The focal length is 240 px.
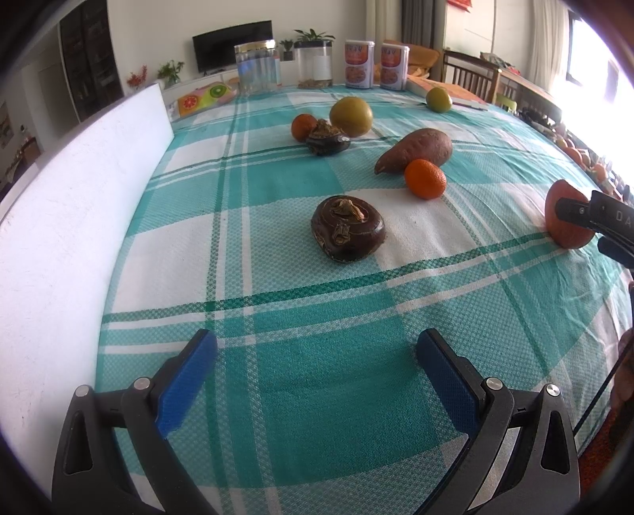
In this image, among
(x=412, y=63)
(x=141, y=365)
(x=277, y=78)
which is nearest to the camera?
(x=141, y=365)

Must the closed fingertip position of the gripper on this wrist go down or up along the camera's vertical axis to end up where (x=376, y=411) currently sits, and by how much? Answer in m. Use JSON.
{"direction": "down", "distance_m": 0.031}

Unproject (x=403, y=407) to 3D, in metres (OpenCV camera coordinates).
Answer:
(0.040, 0.064, 0.090)

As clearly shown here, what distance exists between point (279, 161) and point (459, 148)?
226 millimetres

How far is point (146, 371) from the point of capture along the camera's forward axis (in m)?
0.10

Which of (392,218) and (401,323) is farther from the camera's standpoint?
(392,218)

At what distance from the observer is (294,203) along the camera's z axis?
0.18 meters

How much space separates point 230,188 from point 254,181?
22 mm

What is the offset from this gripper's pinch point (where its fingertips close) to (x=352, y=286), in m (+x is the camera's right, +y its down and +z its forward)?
(0.021, -0.021, 0.002)

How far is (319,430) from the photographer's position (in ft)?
0.28

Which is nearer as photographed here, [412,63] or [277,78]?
[277,78]

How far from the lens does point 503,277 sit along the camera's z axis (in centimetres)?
12.7

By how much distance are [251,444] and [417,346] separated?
89mm

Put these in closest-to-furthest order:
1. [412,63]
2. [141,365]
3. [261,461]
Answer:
[261,461] → [141,365] → [412,63]

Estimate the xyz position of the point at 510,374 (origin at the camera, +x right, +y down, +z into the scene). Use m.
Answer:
(0.106, 0.060, 0.089)

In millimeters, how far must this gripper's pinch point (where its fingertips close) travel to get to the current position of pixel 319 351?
22

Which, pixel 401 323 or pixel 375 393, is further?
pixel 401 323

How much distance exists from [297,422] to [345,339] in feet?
0.15

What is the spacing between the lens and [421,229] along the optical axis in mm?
156

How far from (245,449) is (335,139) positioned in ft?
0.79

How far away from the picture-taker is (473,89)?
1.39 meters

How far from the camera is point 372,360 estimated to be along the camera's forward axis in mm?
105

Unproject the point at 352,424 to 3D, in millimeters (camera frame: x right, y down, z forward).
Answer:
(17, 69, 87)

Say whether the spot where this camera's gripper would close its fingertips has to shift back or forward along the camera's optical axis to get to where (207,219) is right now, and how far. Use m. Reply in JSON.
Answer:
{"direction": "forward", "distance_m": 0.040}

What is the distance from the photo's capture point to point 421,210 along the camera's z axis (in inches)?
6.67

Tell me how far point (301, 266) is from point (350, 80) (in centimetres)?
50.3

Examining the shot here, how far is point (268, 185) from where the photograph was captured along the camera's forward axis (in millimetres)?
194
